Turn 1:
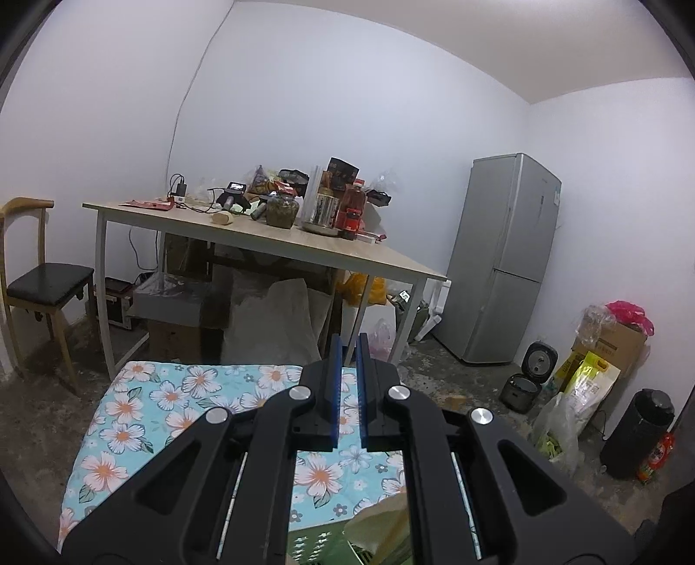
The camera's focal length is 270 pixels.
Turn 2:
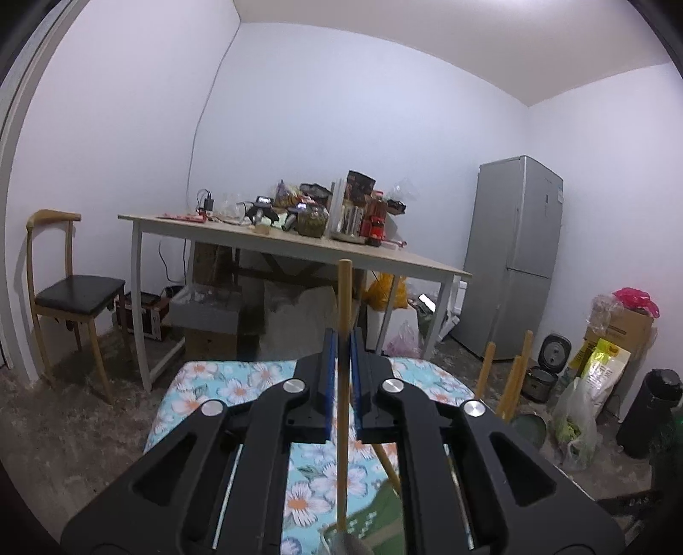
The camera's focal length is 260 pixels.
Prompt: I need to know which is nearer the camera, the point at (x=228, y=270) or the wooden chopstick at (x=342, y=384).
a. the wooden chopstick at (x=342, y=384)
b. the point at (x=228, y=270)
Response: a

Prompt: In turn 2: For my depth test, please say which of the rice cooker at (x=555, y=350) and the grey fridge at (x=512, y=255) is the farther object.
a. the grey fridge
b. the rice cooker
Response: a

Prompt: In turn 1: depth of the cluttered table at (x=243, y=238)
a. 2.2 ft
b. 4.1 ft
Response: a

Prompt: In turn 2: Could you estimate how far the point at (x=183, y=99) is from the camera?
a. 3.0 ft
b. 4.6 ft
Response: b

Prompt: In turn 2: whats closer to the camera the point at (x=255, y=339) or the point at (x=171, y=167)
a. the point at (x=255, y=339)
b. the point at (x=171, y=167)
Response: a

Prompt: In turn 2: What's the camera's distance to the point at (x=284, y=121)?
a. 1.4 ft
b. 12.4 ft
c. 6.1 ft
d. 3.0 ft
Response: c

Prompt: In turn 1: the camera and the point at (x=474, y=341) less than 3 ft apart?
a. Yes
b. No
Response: b

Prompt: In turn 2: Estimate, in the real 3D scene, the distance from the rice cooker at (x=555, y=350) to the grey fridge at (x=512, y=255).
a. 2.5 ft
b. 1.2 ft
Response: a

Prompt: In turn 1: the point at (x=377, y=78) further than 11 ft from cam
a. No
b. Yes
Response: a

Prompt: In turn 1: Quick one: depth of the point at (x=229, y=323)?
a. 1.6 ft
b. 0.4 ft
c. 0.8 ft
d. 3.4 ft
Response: d

